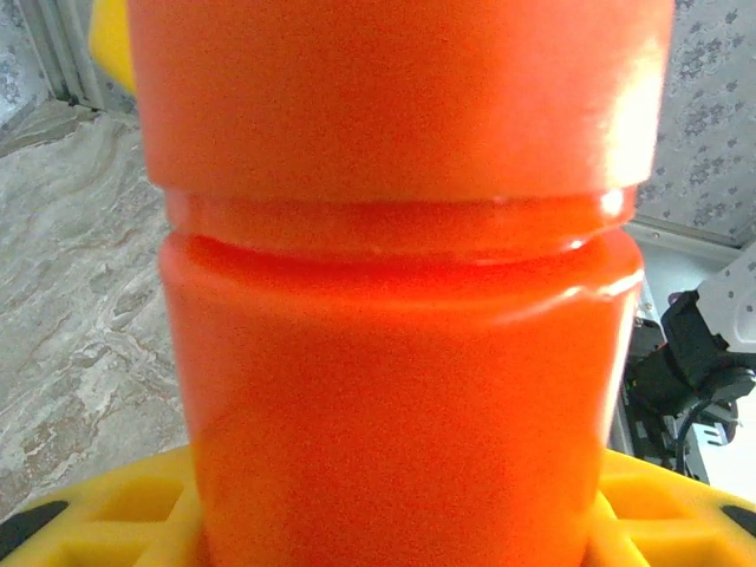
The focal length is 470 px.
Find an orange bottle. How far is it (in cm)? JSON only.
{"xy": [399, 266], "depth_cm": 4.7}
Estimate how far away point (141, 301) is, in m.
0.446
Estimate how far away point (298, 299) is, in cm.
4.6
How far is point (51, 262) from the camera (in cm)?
44.9
